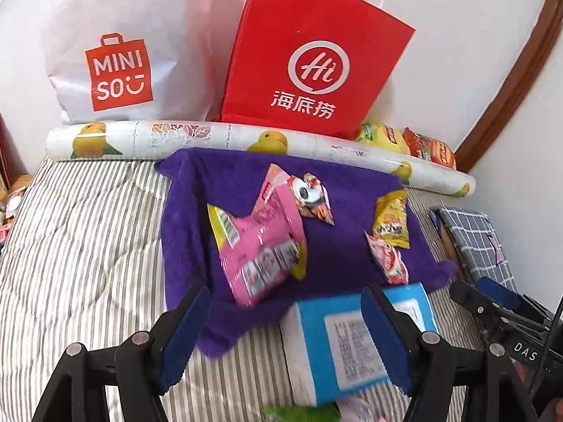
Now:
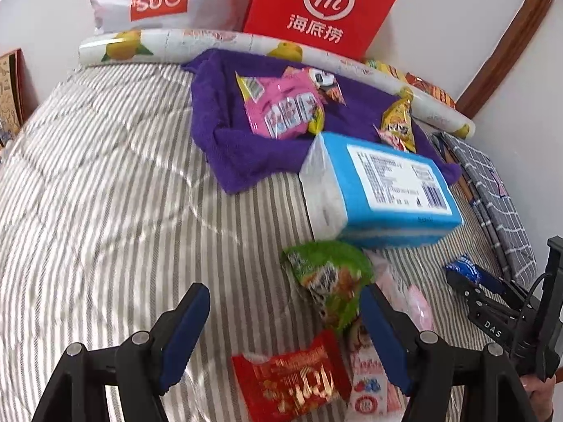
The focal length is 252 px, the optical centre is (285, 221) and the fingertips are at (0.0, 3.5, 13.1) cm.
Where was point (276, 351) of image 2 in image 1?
out of view
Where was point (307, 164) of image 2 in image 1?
[287, 323]
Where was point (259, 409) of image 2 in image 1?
out of view
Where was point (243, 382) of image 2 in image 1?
out of view
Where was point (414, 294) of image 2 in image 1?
out of view
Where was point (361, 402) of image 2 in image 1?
out of view
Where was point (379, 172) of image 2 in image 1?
[355, 342]
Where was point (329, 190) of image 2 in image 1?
[303, 372]
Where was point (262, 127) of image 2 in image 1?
[239, 281]
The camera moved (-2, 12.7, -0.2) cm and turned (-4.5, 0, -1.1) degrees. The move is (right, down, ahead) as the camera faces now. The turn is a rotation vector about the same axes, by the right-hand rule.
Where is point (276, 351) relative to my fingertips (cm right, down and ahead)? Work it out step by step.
In image 1: out of view, so can't triangulate
Depth by eye: about 15.4 cm
Right of the camera: about -0.6 cm
Down from the camera: about 8.7 cm
From the fingertips = (right, down, depth) - fingertips = (-0.6, 8.7, 15.4) - (0.0, 3.5, 13.1) = (-0.6, 5.2, 2.3) cm
Between the fingers? no
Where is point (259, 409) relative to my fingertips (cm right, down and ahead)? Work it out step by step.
In image 1: out of view, so can't triangulate
Depth by eye: about 11.7 cm
Right of the camera: about -1.5 cm
Down from the camera: about 11.0 cm
From the fingertips = (right, down, depth) - fingertips = (-1.5, 11.0, 11.7) - (0.0, 3.5, 13.1) = (-1.5, 7.5, -1.4) cm
Between the fingers? no
